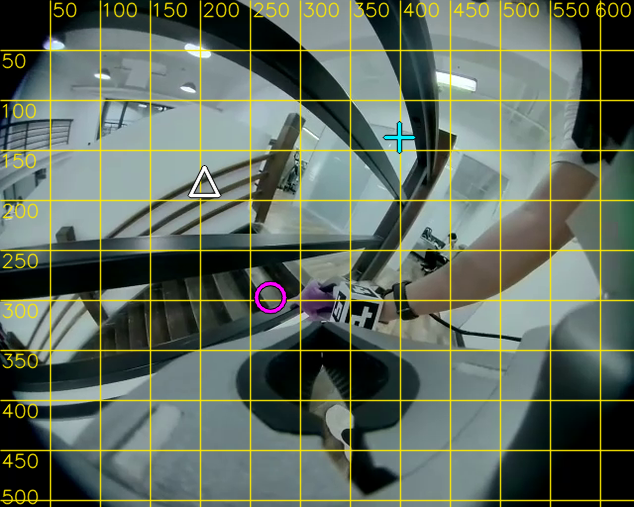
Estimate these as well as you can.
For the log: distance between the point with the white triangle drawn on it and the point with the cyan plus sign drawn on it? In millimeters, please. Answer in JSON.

{"result_mm": 3042}

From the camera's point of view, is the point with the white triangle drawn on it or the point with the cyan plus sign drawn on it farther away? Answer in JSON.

{"result": "point with the cyan plus sign drawn on it"}

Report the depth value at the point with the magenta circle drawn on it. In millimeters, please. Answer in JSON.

{"result_mm": 1025}

